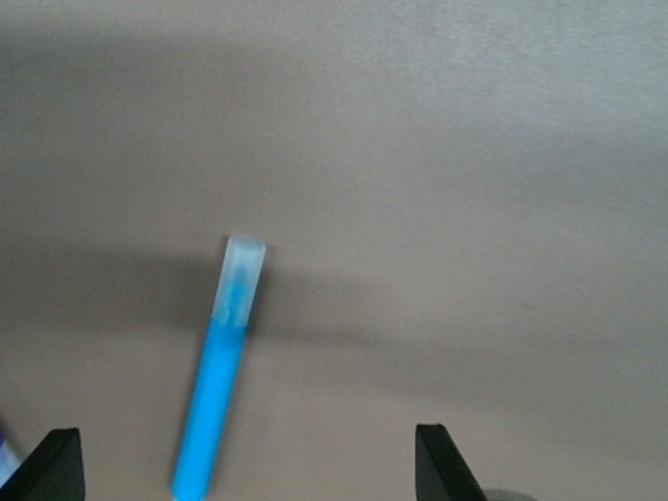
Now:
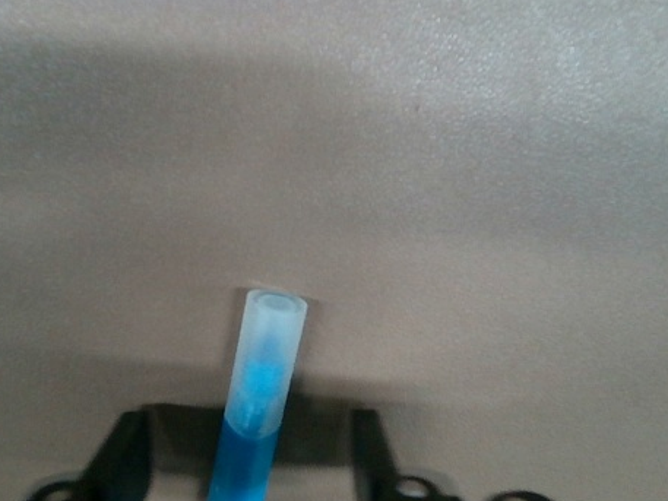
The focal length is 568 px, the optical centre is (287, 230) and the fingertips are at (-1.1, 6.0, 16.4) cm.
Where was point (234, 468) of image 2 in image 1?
[218, 344]
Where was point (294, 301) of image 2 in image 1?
[258, 244]
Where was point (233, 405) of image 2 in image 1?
[217, 309]
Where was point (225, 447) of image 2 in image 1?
[212, 333]
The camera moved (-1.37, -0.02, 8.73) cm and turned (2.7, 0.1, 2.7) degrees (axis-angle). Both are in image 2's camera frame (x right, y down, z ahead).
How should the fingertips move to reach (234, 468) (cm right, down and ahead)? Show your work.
Same point in image 1: (218, 344)
Lens distortion: small
Without the rotation = (218, 344) rotated by (-2.7, -0.1, -2.7) degrees = (222, 375)
Shift in y = 375 - 468 = -93 px
Pixels from centre = 375 - 230 = 145 px
Depth = (focal length * move down - pixels from centre * move ahead) / shift = (568 * (-0.02) - 145 * 8.73) / (-93) = (-11.36 - 1265.85) / (-93) = -1277.21 / (-93) = 13.7 cm
Right of the camera = (x - centre x) * depth / focal length = (234 - 287) * 13.7 / 568 = -1.3 cm
Down from the camera = (y - centre y) * depth / focal length = (468 - 230) * 13.7 / 568 = 5.7 cm
From the fingertips = (right, down, depth) - fingertips = (-1.3, 5.7, 13.7) - (-1.1, 6.0, 16.4) = (-0.2, -0.3, -2.7) cm
Between the fingers? maybe
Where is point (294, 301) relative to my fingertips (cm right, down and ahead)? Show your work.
Same point in image 1: (258, 244)
Lens distortion: small
Without the rotation = (258, 244) rotated by (-2.7, -0.1, -2.7) degrees = (258, 272)
Shift in x = 258 - 294 = -36 px
Pixels from centre = 258 - 287 = -29 px
Depth = (focal length * move right - pixels from centre * move ahead) / shift = (568 * (-1.37) - (-29) * 8.73) / (-36) = (-778.16 - (-253.17)) / (-36) = -524.99 / (-36) = 14.6 cm
Right of the camera = (x - centre x) * depth / focal length = (294 - 287) * 14.6 / 568 = 0.2 cm
Down from the camera = (y - centre y) * depth / focal length = (301 - 230) * 14.6 / 568 = 1.8 cm
From the fingertips = (right, down, depth) - fingertips = (0.2, 1.8, 14.6) - (-1.1, 6.0, 16.4) = (1.3, -4.2, -1.8) cm
Between the fingers? no
